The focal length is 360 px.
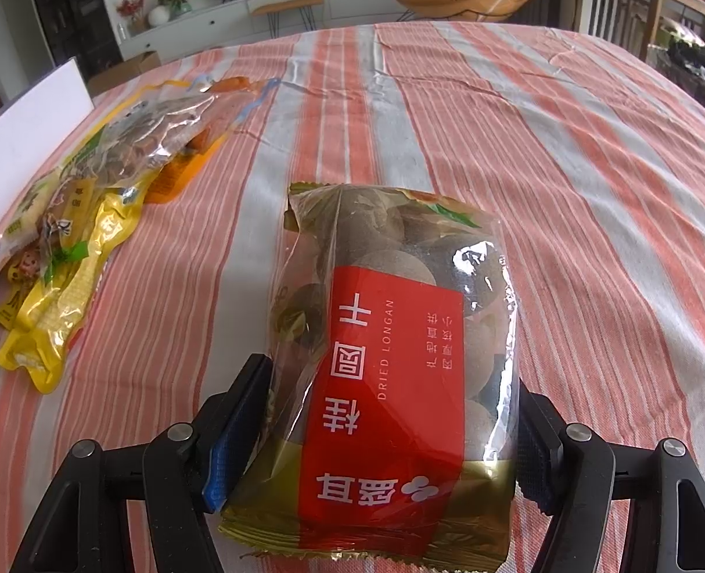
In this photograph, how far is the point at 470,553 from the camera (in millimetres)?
68

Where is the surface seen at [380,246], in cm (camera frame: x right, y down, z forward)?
(0.7, -1.1, 9.7)

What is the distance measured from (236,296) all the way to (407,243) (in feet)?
0.300

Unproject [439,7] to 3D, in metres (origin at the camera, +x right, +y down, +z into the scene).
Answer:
(0.388, -1.298, 1.264)

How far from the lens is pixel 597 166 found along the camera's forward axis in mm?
185

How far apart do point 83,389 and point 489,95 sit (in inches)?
13.47

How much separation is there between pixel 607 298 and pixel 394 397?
0.117 meters

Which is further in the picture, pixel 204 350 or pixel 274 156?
pixel 274 156

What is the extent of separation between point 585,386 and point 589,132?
8.06 inches

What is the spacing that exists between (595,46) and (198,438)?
25.23 inches

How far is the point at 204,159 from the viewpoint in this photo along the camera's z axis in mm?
235

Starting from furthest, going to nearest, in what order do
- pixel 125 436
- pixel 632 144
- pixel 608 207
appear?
pixel 632 144, pixel 608 207, pixel 125 436

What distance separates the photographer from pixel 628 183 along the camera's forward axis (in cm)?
17.3

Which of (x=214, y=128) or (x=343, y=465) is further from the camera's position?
(x=214, y=128)

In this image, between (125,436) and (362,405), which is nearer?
(362,405)

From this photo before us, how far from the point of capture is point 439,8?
126.8cm

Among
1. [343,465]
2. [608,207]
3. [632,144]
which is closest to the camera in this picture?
[343,465]

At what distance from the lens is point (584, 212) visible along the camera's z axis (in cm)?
16.3

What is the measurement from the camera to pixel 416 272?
93mm

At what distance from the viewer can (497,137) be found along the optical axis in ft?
0.697

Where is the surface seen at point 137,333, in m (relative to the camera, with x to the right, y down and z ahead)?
(-0.106, 0.024, 0.153)

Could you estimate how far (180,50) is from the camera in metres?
2.153

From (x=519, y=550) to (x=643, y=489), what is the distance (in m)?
0.052
